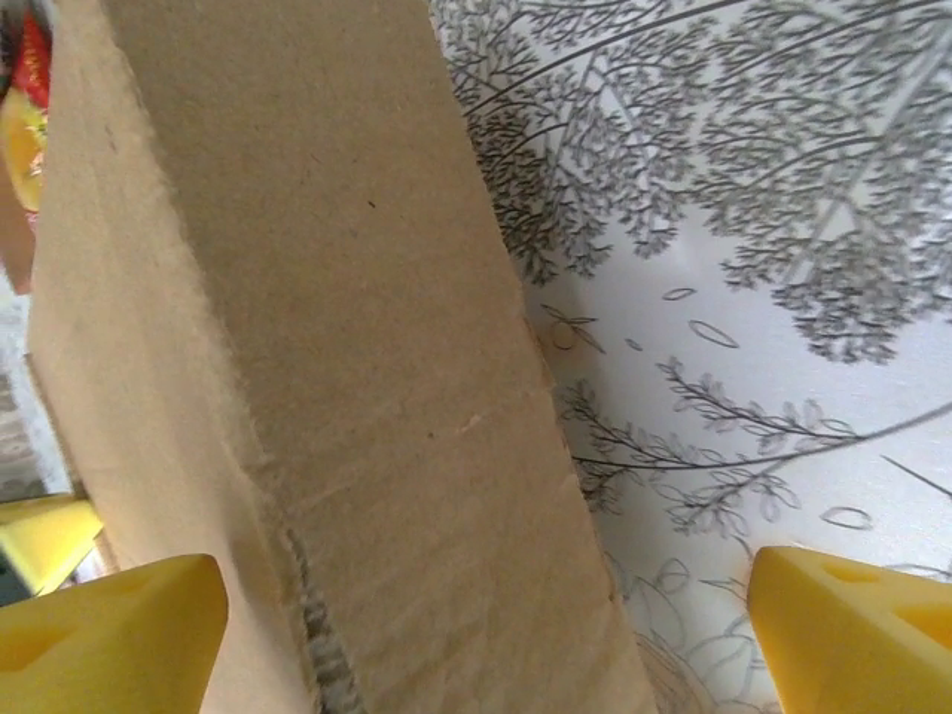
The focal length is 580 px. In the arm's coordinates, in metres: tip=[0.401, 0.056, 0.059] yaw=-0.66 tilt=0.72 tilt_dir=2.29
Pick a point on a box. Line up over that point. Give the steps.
Box: pixel (342, 371)
Spot straight below the gripper: (487, 577)
Error right in the image ≈ -0.012 m
Error up in the image ≈ 0.037 m
Image right, in the arm's axes = (cos(yaw), sin(yaw)) = (cos(-0.66), sin(-0.66)) = (0.790, -0.613)
Image up, in the arm's axes = (-sin(yaw), cos(yaw)) = (0.613, 0.790)
Move = error right × image right + error up × image up = -0.012 × (0.790, -0.613) + 0.037 × (0.613, 0.790) = (0.013, 0.037) m
Goal = tip + move = (0.401, 0.056) + (0.013, 0.037) = (0.414, 0.093) m
Length of the move = √(0.013² + 0.037²) = 0.039 m
Already lined up (within 0.02 m)? 0.039 ≥ 0.02, so no
